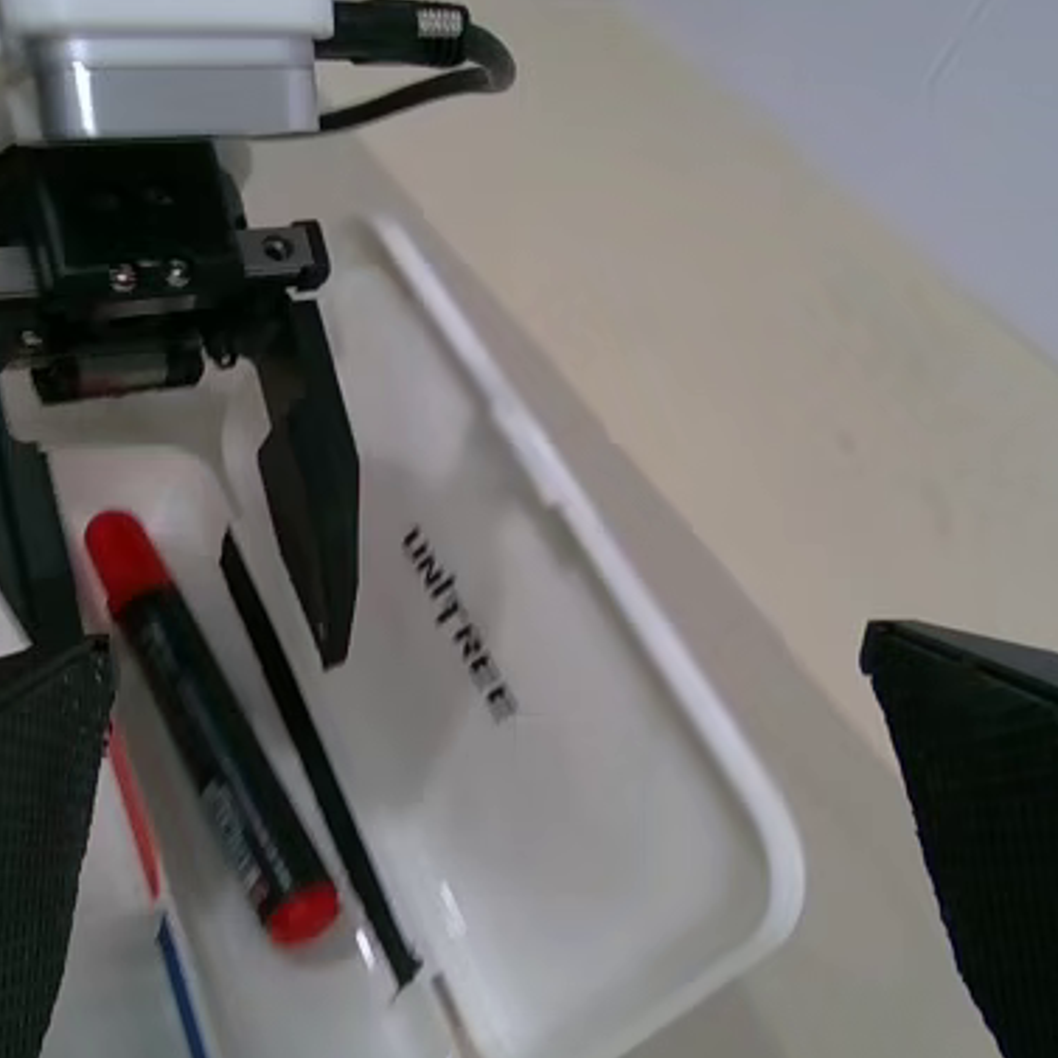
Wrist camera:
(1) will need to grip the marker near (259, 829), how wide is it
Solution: 0.7 inches
